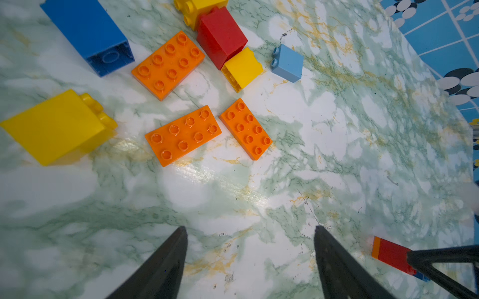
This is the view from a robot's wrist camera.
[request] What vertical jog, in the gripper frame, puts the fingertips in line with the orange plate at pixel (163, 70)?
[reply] 0.072 metres up
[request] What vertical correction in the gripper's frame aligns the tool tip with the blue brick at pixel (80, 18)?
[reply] 0.107 metres up
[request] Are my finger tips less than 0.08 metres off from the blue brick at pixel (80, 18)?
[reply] no
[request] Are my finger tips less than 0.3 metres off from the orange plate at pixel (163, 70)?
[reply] yes
